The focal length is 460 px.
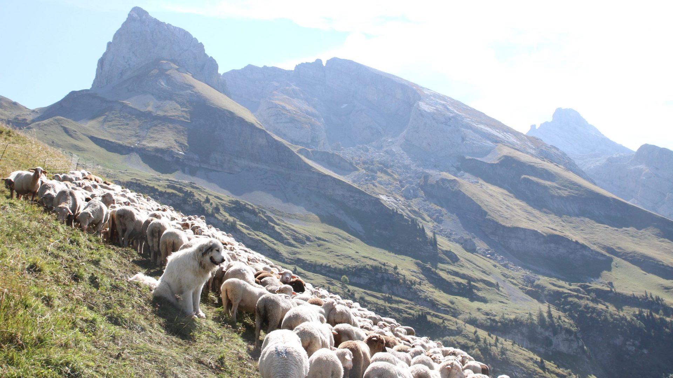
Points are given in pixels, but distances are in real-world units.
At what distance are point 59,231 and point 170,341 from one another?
648 centimetres

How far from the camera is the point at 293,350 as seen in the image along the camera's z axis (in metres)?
12.5

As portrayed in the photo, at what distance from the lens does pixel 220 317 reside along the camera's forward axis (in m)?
17.1

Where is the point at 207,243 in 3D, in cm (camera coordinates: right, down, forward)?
(-441, 187, 1568)

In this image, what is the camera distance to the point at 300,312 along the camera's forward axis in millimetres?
16297

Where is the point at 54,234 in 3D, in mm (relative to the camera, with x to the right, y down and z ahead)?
(-9447, 1521, 15375)

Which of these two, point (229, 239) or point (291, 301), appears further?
point (229, 239)

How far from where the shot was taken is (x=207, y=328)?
49.8 feet

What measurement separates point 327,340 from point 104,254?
854cm

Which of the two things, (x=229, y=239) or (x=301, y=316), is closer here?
(x=301, y=316)

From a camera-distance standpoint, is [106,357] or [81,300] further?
[81,300]

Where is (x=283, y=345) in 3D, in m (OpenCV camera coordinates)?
(-1.44, 4.29, 12.54)

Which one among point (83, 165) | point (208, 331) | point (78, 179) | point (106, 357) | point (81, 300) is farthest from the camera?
point (83, 165)

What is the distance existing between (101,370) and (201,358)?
143 inches

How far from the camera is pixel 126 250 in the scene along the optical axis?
782 inches

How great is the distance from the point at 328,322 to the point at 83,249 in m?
10.4

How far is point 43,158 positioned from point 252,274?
94.2 feet

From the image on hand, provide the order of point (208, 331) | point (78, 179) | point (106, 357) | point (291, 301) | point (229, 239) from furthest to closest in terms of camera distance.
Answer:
1. point (229, 239)
2. point (78, 179)
3. point (291, 301)
4. point (208, 331)
5. point (106, 357)

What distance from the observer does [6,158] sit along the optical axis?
32031 mm

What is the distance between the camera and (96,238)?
17.8 m

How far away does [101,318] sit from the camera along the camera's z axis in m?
11.4

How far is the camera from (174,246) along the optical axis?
2038cm

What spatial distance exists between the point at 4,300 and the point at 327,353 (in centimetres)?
805
